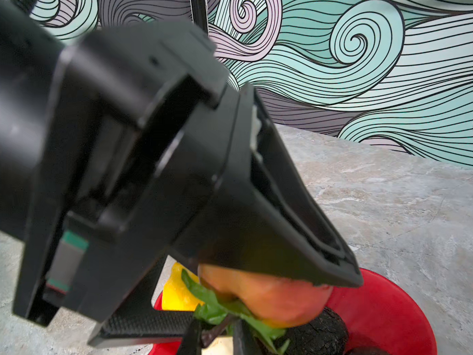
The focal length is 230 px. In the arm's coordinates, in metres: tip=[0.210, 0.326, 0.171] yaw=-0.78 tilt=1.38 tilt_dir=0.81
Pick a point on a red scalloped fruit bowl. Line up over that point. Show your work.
Red scalloped fruit bowl: pixel (386, 322)
Spot straight below the gripper: below the image
Offset right in the image: about 0.150 m
Offset up in the image: about 0.059 m
Image right, in the arm's axes = (cos(yaw), sin(yaw)) = (cos(-0.78), sin(-0.78)) = (0.711, -0.703)
Image up, in the arm's axes = (-sin(yaw), cos(yaw)) = (0.703, 0.711)
Move = offset right * image right + offset up * image up = 0.150 * (0.711, -0.703) + 0.059 * (0.703, 0.711) = (0.148, -0.064) m
Goal = tip + move = (0.210, 0.326) + (0.148, -0.064) = (0.358, 0.262) m
Length of the move = sqrt(0.148^2 + (-0.064)^2) = 0.161 m
Lined up already (within 0.02 m)? 0.161 >= 0.02, so no
